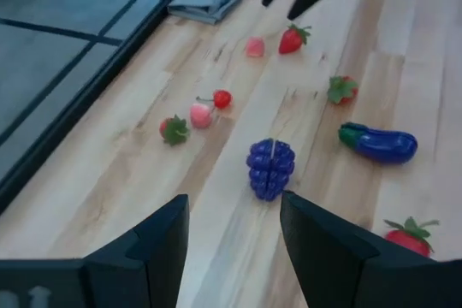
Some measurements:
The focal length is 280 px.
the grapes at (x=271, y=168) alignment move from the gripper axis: 5.3 cm right; 5.0 cm down
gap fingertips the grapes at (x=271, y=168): 17.6 cm
